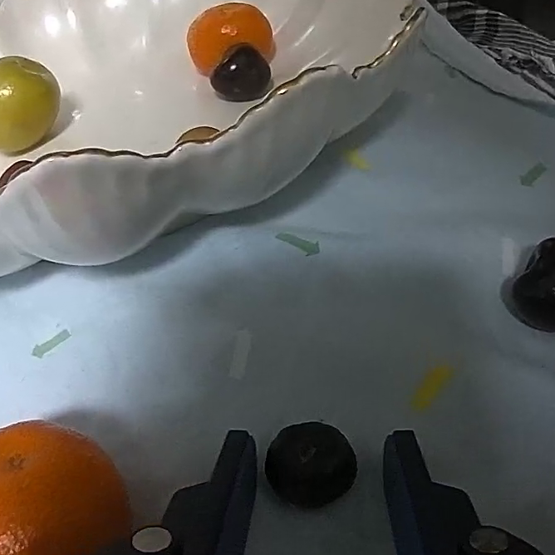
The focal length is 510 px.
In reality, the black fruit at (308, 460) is 21 mm wide.
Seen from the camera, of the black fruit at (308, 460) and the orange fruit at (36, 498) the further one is the black fruit.
